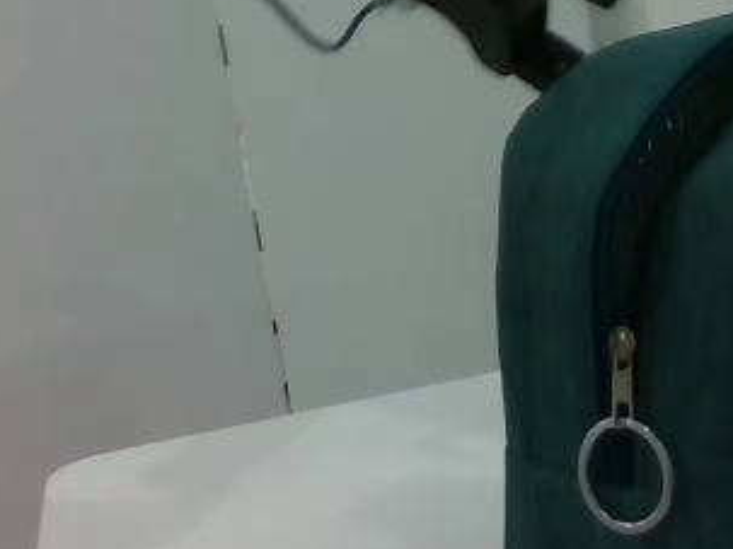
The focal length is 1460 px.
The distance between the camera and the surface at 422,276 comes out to 1.36 metres.
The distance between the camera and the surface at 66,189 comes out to 1.36 metres.
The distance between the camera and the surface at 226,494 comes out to 0.68 metres.
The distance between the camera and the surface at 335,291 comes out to 1.37 metres.
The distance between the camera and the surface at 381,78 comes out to 1.33 metres.
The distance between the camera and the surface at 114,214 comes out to 1.36 metres.
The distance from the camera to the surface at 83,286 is 1.37 metres.
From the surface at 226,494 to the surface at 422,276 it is 0.69 metres.
